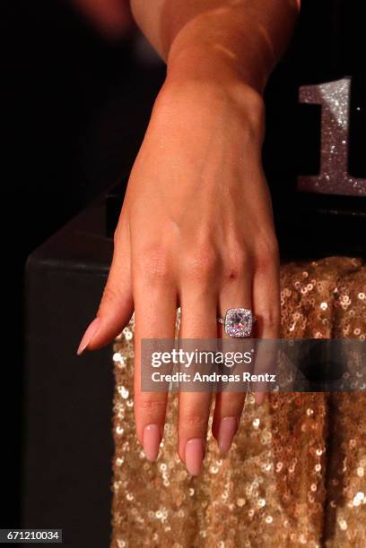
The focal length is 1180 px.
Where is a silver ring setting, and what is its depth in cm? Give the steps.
Position in the image: (238, 322)
Edge pixels: (217, 321), (253, 322)
Size in the image = sqrt((253 - 217)**2 + (322 - 321)**2) = 36 px
Physical size ~ 1.8 cm
Distance = focal length * physical size / size in the image = 1180 * 1.8 / 36 = 59.0 cm
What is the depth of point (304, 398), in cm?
70.9
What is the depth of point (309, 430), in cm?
71.0
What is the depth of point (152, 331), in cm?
59.0
